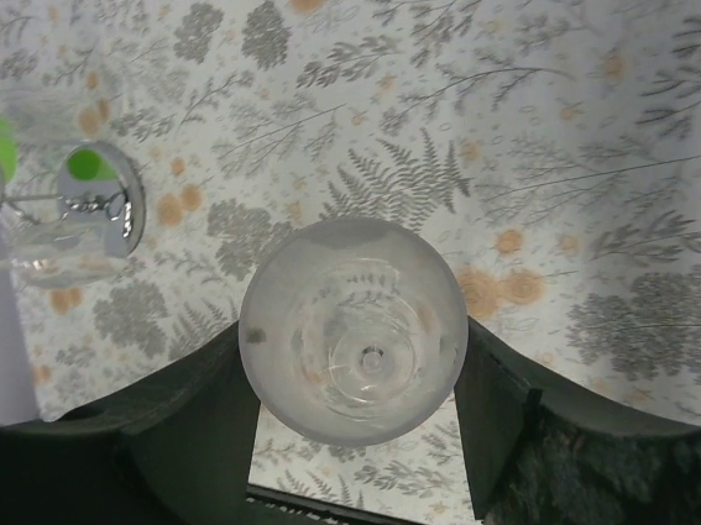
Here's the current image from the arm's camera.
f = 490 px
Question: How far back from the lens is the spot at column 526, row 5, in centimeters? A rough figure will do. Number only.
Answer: 36

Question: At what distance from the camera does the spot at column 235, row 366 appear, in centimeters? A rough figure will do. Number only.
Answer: 11

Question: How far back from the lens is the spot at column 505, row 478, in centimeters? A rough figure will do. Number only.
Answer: 9

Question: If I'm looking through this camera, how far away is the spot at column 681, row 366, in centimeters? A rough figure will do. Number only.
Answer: 35

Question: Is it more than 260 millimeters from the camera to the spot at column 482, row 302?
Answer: yes

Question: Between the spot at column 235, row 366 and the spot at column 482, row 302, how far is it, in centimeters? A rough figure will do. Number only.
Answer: 33

